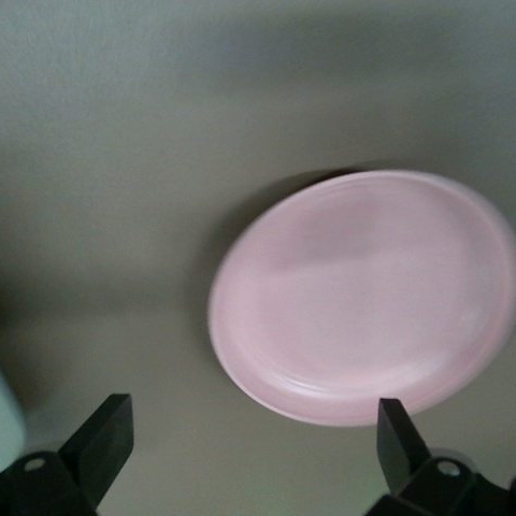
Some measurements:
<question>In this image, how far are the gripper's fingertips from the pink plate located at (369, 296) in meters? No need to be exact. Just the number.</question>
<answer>0.15</answer>
